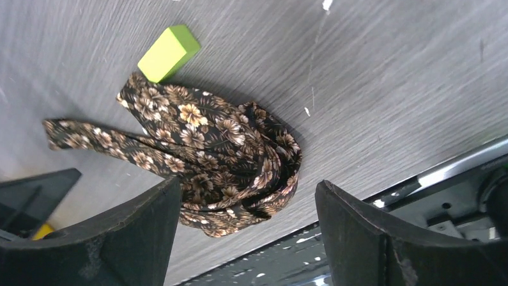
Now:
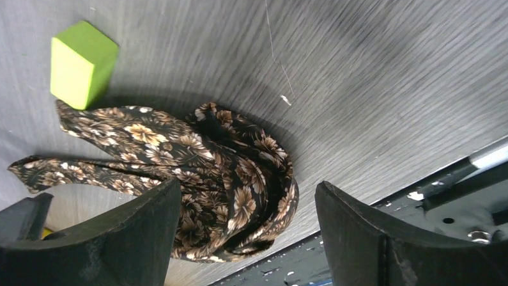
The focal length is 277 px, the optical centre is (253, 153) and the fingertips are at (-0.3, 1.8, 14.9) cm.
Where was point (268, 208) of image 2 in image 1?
[278, 182]
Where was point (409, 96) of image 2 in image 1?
[387, 125]
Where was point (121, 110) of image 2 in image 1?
[187, 90]
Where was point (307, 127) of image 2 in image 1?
[316, 135]
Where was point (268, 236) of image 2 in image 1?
[270, 209]
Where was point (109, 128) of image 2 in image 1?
[165, 103]
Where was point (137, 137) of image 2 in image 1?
[183, 116]
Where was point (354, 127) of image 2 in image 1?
[348, 140]
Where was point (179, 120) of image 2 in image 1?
[232, 106]
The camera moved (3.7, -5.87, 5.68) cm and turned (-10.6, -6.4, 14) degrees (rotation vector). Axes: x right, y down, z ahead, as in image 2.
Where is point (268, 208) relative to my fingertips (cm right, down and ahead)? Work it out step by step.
Match in image 1: (278, 182)
Lens distortion: small
Corrected for the turn = (278, 182) rotated by (10.6, 6.4, -14) degrees = (310, 120)
Disparity in y = 120 - 208 = -88 px
Pixels from centre = 120 - 153 = -33 px
Depth = (focal length · move down - pixels from centre · move ahead) / disparity = (277 · (-5.87) - (-33) · 5.68) / (-88) = (-1625.99 - (-187.44)) / (-88) = -1438.55 / (-88) = 16.3 cm
Right of the camera = (x - centre x) · depth / focal length = (268 - 253) · 16.3 / 277 = 0.9 cm
Down from the camera = (y - centre y) · depth / focal length = (208 - 153) · 16.3 / 277 = 3.2 cm
Offset = (right, down, depth) - fingertips = (0.9, 3.2, 16.3) - (-0.3, 1.8, 14.9) = (1.2, 1.4, 1.4) cm
Would closing now pinch that exact spot? no
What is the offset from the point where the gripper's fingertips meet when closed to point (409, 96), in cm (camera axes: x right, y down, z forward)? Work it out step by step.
Match in image 1: (387, 125)
Lens distortion: small
Corrected for the turn = (387, 125) rotated by (10.6, 6.4, -14) degrees = (416, 28)
Disparity in y = 28 - 96 = -68 px
Pixels from centre = 28 - 153 = -125 px
Depth = (focal length · move down - pixels from centre · move ahead) / disparity = (277 · (-5.87) - (-125) · 5.68) / (-68) = (-1625.99 - (-710)) / (-68) = -915.99 / (-68) = 13.5 cm
Right of the camera = (x - centre x) · depth / focal length = (409 - 253) · 13.5 / 277 = 7.6 cm
Down from the camera = (y - centre y) · depth / focal length = (96 - 153) · 13.5 / 277 = -2.8 cm
Offset = (right, down, depth) - fingertips = (7.6, -2.8, 13.5) - (-0.3, 1.8, 14.9) = (7.9, -4.6, -1.4) cm
Would closing now pinch that exact spot? no
